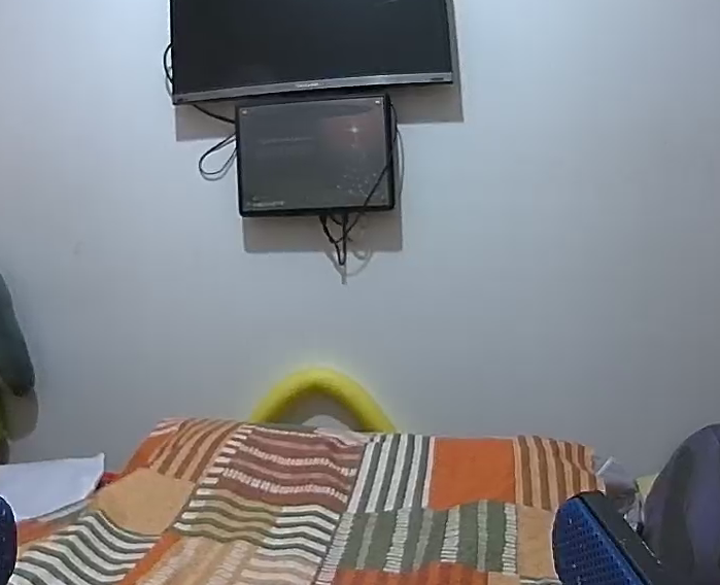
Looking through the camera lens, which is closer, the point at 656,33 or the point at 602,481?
the point at 602,481

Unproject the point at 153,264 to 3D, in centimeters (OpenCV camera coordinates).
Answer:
(-56.9, -8.2, 170.4)

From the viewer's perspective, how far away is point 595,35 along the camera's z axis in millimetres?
1516

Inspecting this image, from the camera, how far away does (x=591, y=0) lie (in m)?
1.51

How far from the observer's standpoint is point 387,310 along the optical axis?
5.420 ft

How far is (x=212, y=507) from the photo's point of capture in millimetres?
761

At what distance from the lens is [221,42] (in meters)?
1.54

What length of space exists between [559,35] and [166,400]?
1.48 metres

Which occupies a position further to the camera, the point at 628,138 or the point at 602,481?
the point at 628,138

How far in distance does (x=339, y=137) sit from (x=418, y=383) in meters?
0.66

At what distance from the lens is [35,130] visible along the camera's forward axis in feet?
5.58

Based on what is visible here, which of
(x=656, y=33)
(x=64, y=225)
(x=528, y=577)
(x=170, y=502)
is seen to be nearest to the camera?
(x=528, y=577)

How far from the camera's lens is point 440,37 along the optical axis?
1494 mm

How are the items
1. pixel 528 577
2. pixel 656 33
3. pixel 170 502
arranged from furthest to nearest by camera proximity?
pixel 656 33 > pixel 170 502 > pixel 528 577

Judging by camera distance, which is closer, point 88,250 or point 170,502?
point 170,502

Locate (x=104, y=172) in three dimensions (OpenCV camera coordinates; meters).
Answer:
(-0.720, -0.350, 1.693)

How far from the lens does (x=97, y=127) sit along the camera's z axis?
1.68m

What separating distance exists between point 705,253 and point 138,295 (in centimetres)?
157.2

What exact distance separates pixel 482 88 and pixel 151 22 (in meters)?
0.93

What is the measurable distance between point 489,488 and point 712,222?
117.9 cm

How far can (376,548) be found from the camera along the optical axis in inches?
27.10

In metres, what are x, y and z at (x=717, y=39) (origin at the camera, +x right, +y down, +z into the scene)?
(1.012, -0.702, 1.475)

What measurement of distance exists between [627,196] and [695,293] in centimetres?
32.3
